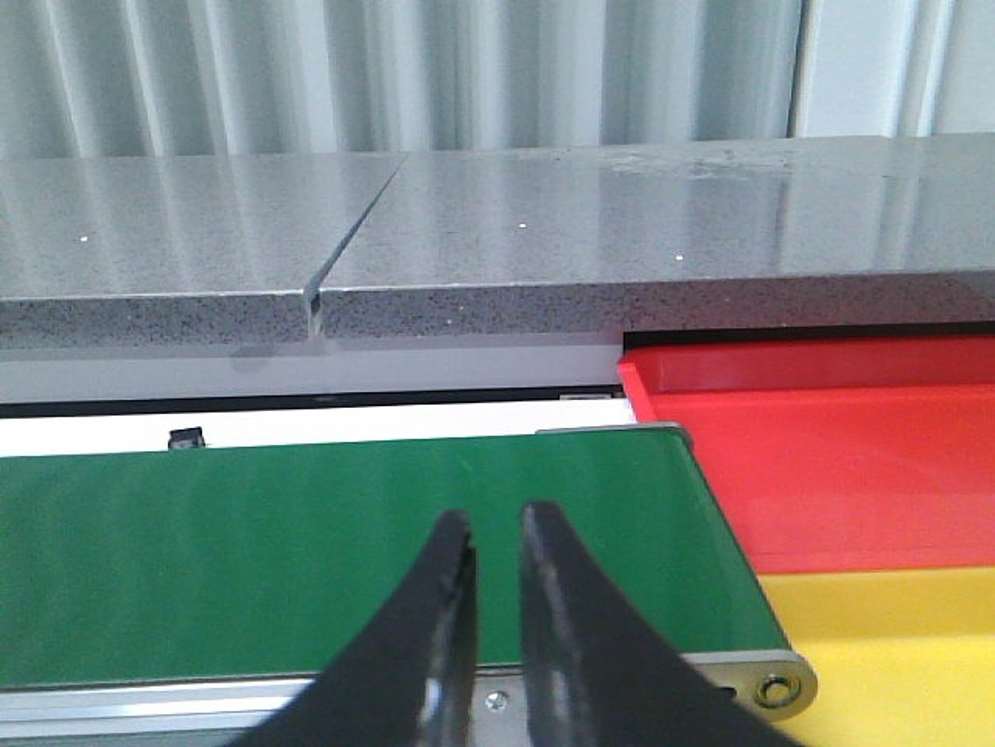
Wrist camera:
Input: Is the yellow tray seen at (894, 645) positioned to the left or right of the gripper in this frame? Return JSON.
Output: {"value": "right"}
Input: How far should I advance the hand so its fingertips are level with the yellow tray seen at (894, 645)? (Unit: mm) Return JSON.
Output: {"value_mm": 166}
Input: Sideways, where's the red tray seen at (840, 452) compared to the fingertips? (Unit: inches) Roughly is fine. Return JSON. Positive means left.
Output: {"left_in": -8}
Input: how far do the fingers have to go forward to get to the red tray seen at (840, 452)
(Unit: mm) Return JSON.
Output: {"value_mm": 323}
